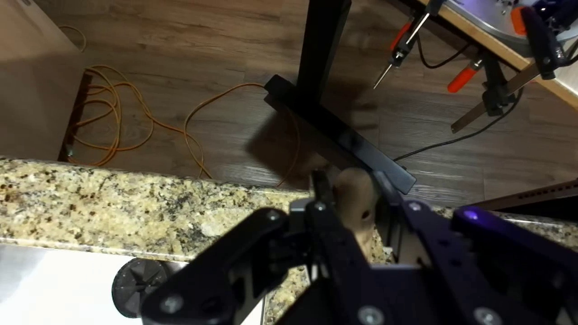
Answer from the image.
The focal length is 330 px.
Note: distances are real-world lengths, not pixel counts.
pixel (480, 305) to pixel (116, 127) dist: 139.1 cm.
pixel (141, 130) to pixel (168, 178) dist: 99.4 cm.
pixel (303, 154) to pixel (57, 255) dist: 90.4 cm.
